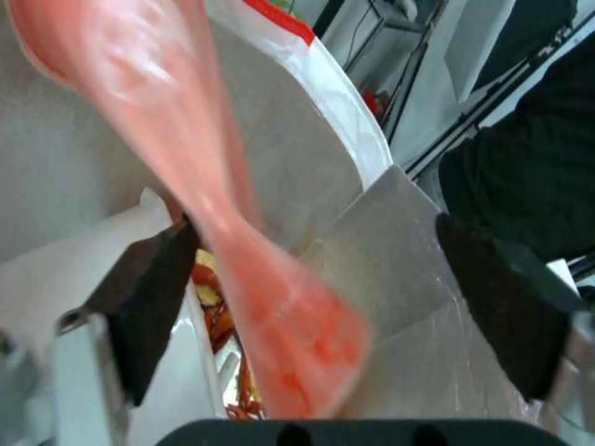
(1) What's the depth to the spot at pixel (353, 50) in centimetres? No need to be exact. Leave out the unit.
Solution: 163
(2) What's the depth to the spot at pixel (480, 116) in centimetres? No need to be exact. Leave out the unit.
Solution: 198
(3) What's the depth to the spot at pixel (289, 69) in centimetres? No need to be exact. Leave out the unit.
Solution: 21
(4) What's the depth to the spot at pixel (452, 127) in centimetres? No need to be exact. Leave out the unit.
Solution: 210
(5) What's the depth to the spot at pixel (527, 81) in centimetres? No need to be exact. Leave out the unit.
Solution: 180
